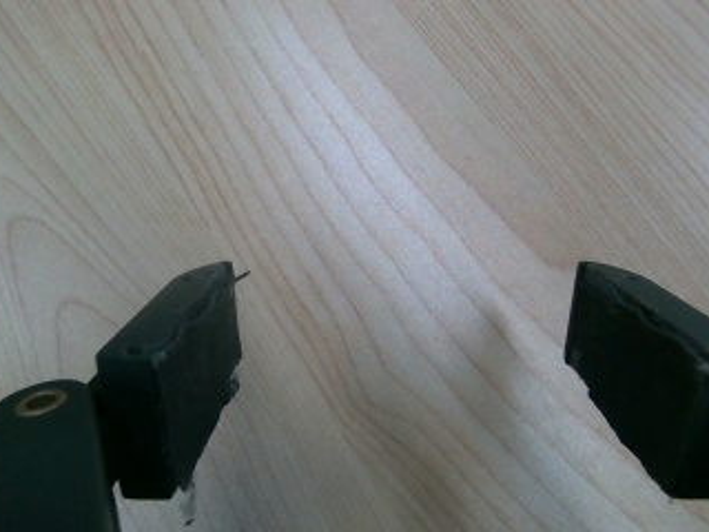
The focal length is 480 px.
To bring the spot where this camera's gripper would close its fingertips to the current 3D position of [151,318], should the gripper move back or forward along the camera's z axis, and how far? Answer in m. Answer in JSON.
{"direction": "back", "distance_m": 0.037}

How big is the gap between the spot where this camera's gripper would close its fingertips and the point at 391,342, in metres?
0.023

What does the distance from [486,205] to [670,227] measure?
54mm

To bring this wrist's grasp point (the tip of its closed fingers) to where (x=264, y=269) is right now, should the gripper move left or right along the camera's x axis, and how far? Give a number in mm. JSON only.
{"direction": "left", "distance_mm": 36}

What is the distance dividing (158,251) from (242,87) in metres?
0.055

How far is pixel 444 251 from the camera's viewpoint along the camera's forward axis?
136mm

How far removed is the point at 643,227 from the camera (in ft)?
0.448

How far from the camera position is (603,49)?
149 millimetres

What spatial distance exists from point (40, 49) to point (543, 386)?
0.589 ft

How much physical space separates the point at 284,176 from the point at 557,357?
92mm

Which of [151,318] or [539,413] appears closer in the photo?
[151,318]

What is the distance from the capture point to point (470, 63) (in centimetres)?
14.8

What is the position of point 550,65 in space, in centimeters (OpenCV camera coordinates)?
(6.1, -6.2, 14.8)

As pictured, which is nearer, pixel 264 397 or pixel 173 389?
pixel 173 389

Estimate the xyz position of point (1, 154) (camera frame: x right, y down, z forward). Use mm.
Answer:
(-104, -33, 143)

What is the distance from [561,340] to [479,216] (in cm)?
4.1

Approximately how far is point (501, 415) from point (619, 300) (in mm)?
58

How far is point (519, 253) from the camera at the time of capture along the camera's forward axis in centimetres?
13.5

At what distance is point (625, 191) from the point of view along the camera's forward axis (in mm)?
139

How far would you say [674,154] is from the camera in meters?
0.141

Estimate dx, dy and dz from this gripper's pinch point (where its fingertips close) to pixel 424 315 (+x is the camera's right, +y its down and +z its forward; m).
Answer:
(0.008, 0.007, 0.020)

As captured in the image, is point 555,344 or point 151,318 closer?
point 151,318

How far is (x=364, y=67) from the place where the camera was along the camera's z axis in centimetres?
14.8

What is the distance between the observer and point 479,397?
0.417 ft

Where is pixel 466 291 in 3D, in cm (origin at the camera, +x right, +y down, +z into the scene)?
(3.1, 0.7, 13.3)
